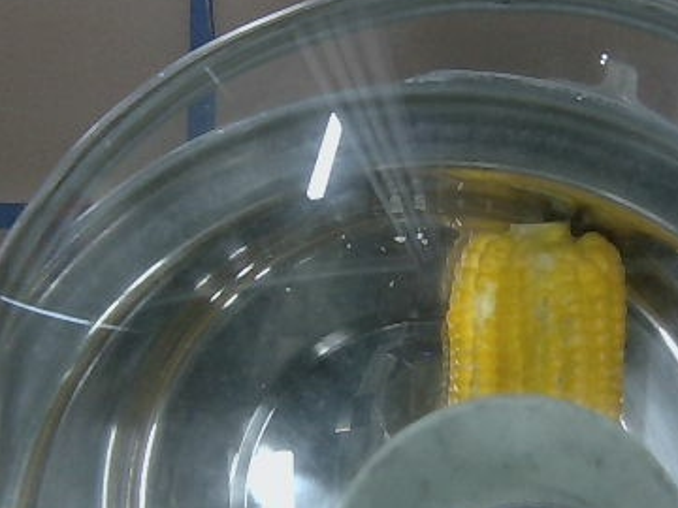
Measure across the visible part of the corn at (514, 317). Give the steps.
Real span ≈ 5.1 cm
Edges: (444, 313), (627, 324)
Apparent span = sqrt((627 - 444)^2 + (324 - 313)^2) = 183 px
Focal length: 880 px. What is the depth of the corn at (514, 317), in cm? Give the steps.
Distance from the camera = focal length * real span / apparent span = 880 * 5.1 / 183 = 24.5 cm
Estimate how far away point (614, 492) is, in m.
0.158
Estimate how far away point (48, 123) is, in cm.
31.9
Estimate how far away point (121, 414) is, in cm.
23.4
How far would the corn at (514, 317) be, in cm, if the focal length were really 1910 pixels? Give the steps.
Distance from the camera = focal length * real span / apparent span = 1910 * 5.1 / 183 = 53.2 cm
